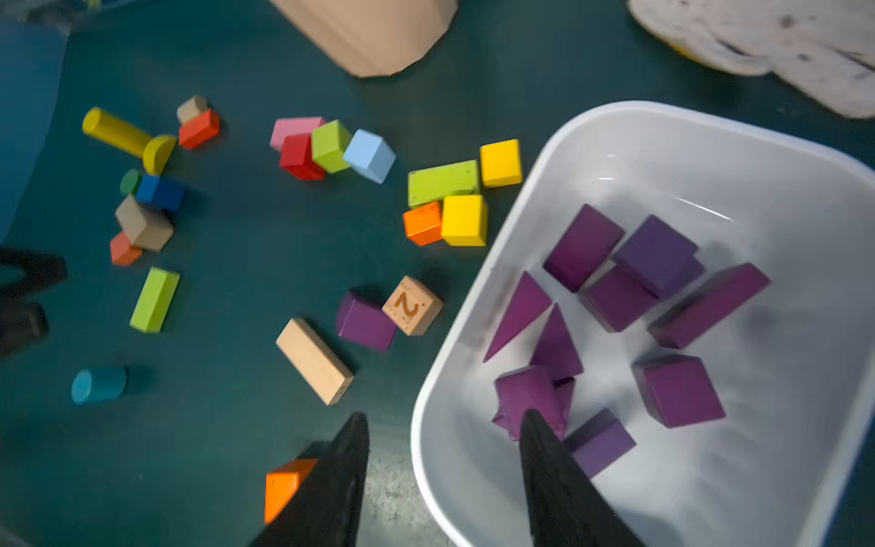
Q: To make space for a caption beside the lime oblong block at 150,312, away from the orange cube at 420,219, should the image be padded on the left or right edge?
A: left
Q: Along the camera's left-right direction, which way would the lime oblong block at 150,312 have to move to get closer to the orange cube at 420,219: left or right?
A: right
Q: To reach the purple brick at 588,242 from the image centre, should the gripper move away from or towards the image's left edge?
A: away from
